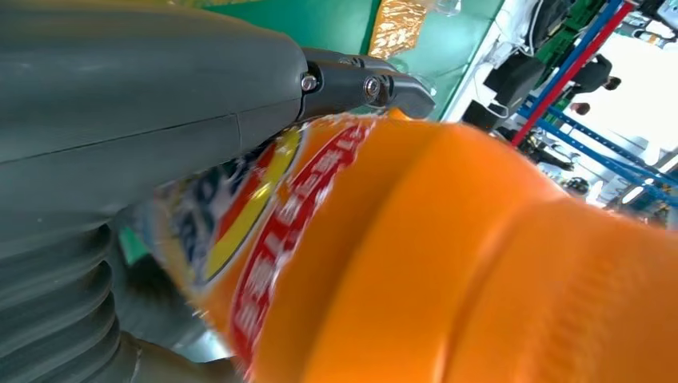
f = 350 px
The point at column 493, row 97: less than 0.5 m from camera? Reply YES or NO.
NO.
